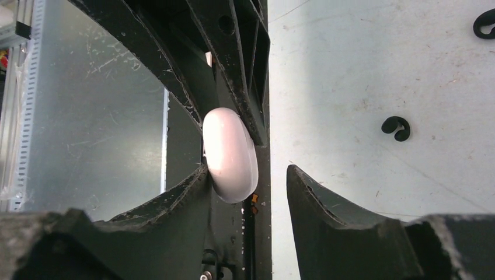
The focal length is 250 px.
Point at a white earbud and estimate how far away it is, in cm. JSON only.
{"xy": [227, 141], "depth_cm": 13.1}
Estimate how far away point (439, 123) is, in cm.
24.2
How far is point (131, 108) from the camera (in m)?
0.398
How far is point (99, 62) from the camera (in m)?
0.443
